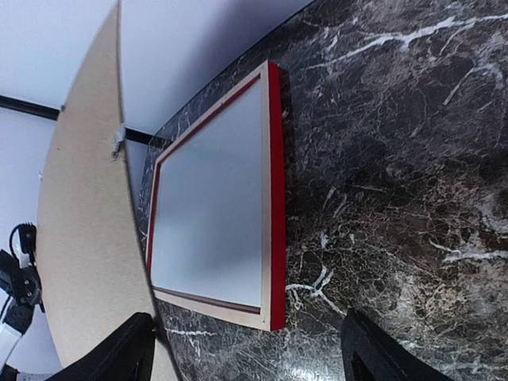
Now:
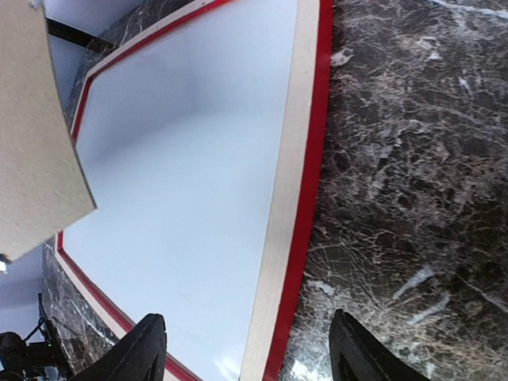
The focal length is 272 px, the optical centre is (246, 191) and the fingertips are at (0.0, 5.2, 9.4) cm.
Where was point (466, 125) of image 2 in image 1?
[335, 118]
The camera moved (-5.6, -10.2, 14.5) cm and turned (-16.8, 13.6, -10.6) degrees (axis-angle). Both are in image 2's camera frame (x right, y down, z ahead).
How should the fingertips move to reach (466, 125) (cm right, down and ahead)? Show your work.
In image 1: (335, 118)
Lens distortion: too large to triangulate
Depth by eye ~ 9.7 cm
Right of the camera ~ 10.4 cm
Down from the camera ~ -3.1 cm
From the fingertips = (right, down, depth) - fingertips = (10.4, -3.1, 9.7) - (0.0, 5.2, 9.4) = (10.4, -8.3, 0.3) cm
If I closed now, would that point be between the fingertips? no
